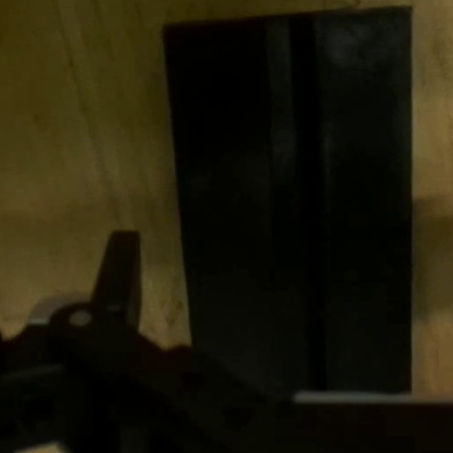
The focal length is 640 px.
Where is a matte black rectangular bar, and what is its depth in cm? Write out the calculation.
Location: (289, 83)
Opposite edges: (180, 206), (410, 199)
Span in pixels = sqrt((410 - 180)**2 + (206 - 199)**2) = 230 px
True span ~ 6.3 cm
Depth = focal length * true span / span in pixels = 640 * 6.3 / 230 = 17.5 cm
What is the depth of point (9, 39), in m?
0.17
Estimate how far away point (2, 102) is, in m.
0.18
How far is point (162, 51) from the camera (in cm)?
17.5
